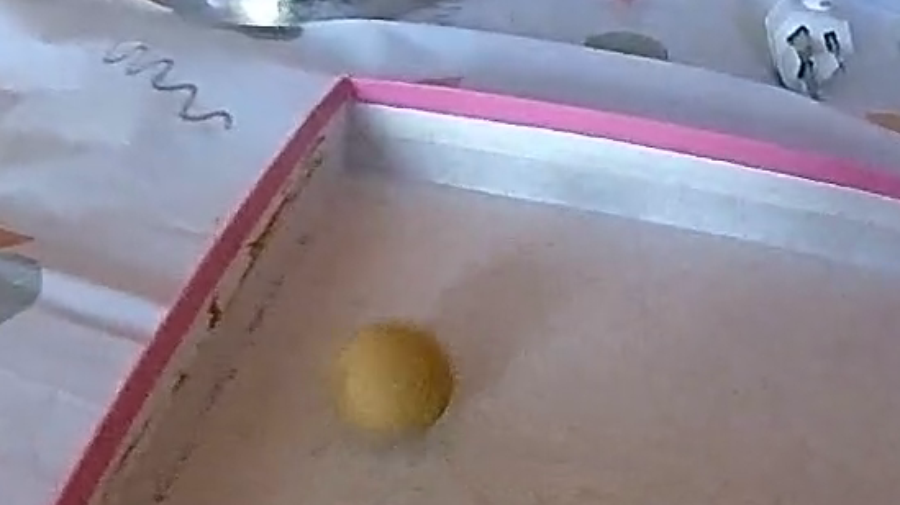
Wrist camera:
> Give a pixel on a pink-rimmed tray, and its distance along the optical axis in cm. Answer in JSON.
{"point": [668, 138], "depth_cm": 27.3}
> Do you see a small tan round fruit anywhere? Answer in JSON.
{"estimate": true}
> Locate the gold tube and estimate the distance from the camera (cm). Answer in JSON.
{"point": null, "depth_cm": null}
